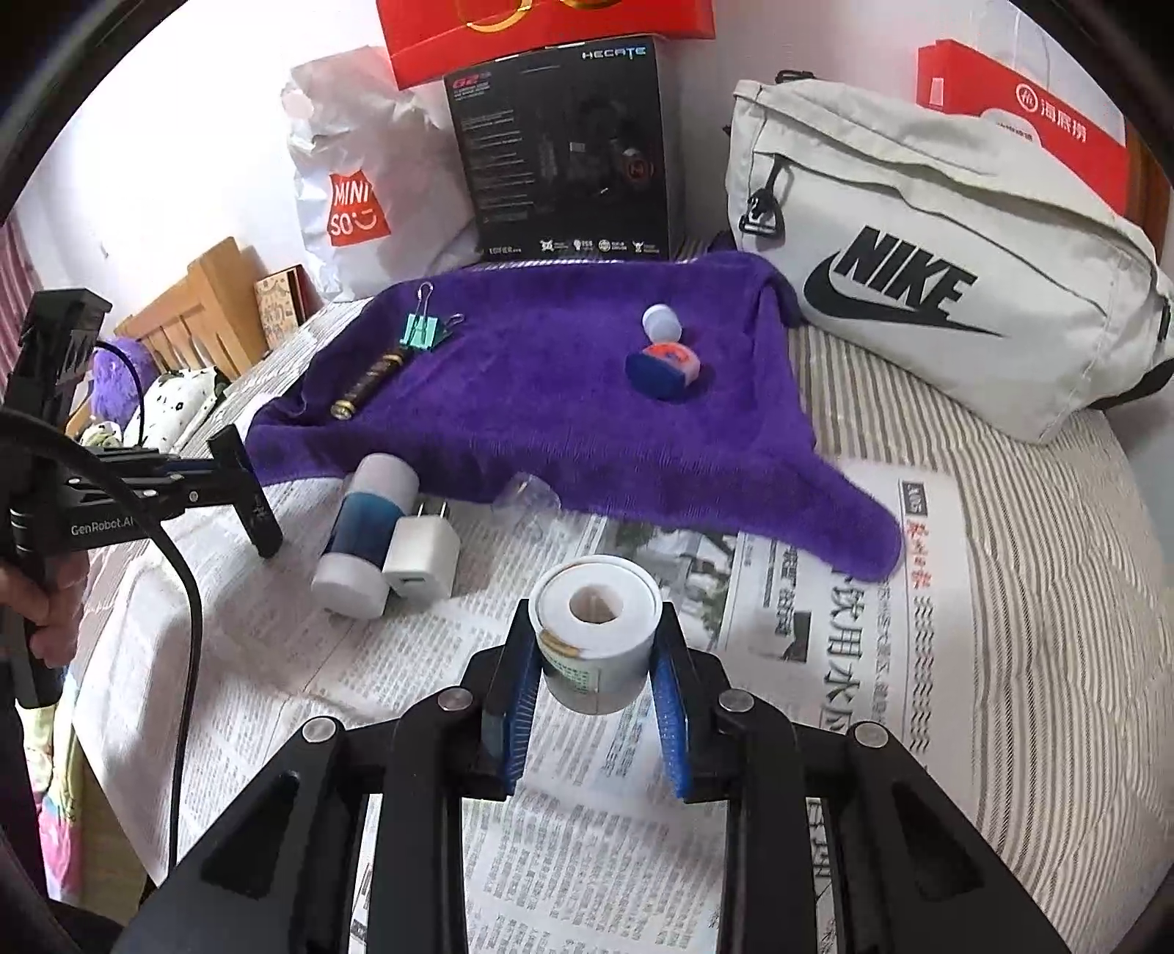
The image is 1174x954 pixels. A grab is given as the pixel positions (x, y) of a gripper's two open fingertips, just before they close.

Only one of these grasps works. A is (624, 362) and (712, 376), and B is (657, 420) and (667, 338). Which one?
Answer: A

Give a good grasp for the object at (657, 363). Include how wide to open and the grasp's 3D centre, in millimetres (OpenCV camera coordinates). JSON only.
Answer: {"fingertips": [[609, 376], [715, 374]], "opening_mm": 63, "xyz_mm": [39, -73, 258]}

